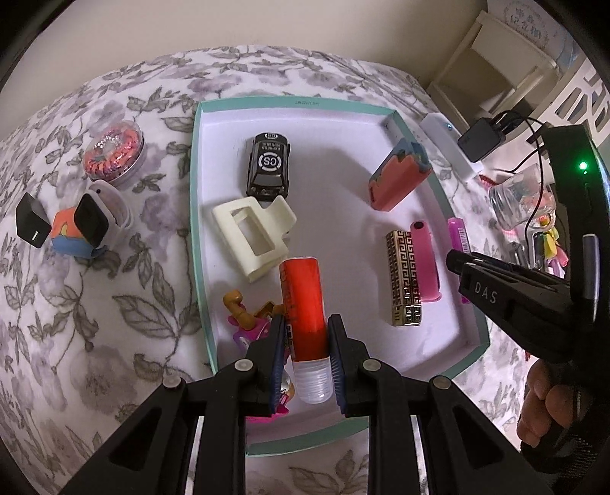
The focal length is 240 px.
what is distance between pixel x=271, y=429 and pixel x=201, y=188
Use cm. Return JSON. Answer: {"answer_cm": 19.7}
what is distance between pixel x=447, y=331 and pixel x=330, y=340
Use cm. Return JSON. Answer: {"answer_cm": 15.4}
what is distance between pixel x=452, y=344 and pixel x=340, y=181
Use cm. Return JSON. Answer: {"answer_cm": 19.4}
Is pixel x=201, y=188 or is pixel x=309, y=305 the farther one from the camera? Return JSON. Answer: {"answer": "pixel x=201, y=188"}
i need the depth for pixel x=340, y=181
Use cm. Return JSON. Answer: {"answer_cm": 21.0}
